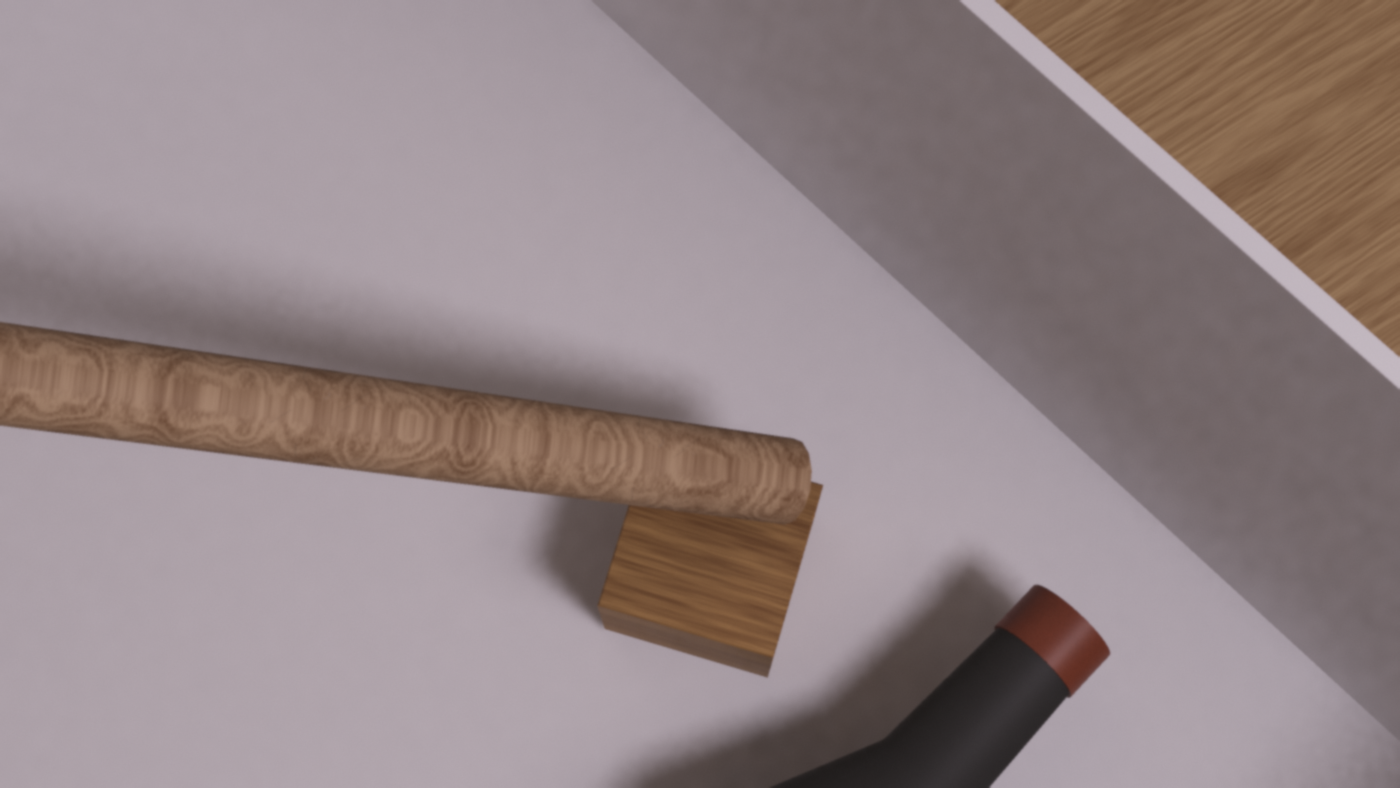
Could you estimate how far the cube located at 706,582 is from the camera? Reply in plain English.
Around 65.6 cm.
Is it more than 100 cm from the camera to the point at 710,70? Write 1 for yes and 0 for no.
0
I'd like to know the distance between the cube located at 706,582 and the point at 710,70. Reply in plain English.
They're about 16.5 cm apart.
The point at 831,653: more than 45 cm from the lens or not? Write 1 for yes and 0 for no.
1
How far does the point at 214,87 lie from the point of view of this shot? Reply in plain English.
Roughly 74.7 cm from the viewpoint.
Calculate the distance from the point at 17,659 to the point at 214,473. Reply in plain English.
My estimate is 8.3 cm.
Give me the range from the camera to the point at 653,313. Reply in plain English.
Roughly 72.9 cm.
